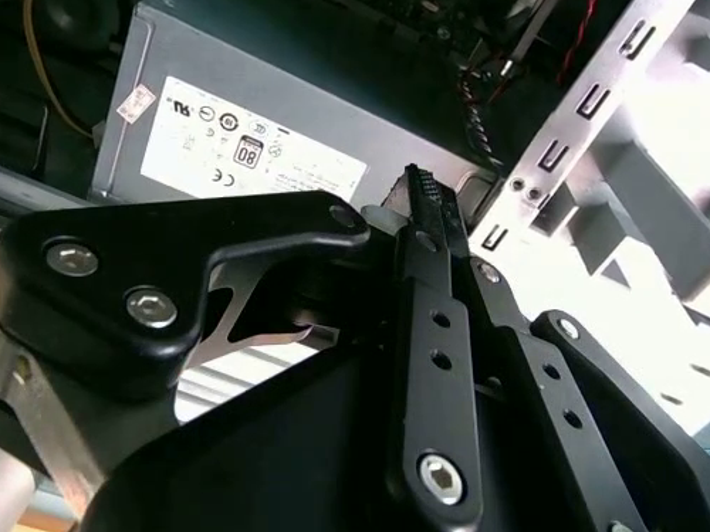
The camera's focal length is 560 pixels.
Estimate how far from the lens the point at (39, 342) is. 7.6 cm
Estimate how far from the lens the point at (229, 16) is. 21.2 cm
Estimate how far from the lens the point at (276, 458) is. 6.8 cm
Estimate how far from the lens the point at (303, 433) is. 7.3 cm
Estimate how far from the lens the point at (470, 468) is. 6.9 cm
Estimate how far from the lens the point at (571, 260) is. 41.2 cm
